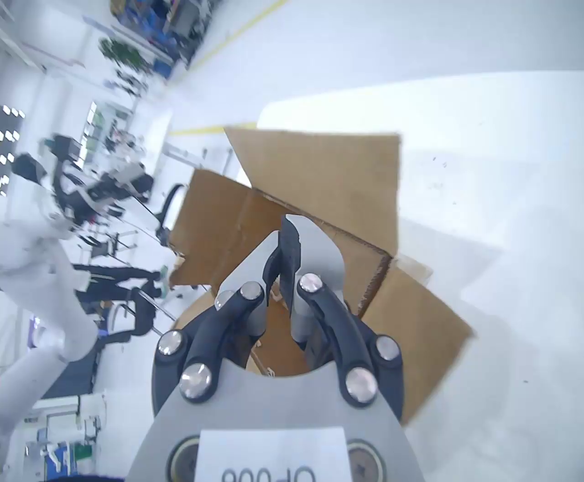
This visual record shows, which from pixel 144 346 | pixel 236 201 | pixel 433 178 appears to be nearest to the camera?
pixel 433 178

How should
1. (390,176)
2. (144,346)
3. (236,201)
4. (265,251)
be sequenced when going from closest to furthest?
(265,251)
(390,176)
(236,201)
(144,346)

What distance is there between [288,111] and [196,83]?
12.893 feet

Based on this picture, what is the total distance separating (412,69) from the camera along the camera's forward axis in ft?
3.353

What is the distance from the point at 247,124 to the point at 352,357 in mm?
2319

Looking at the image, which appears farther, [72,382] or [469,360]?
[72,382]

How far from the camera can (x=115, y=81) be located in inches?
206.95

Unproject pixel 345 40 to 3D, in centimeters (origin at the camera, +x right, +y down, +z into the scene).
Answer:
(43.6, -129.5, 137.8)

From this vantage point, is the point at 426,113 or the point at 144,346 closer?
the point at 426,113

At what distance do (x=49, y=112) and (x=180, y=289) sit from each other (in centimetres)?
619.2

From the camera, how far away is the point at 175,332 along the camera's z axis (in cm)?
7.2

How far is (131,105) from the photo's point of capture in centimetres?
567.1

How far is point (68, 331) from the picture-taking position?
454 millimetres

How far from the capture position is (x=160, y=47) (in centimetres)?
431.3

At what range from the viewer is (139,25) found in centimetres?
397.1

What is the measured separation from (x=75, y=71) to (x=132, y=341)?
21.135 feet

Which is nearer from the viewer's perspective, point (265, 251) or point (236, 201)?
point (265, 251)

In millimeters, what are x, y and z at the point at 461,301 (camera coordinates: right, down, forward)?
(248, 94, 284)

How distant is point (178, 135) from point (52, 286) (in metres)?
4.015

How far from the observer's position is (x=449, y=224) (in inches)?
12.22

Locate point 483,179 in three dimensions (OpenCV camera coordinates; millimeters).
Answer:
(287, -77, 287)

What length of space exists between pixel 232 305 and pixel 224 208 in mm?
350

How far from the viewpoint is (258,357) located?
33.0cm
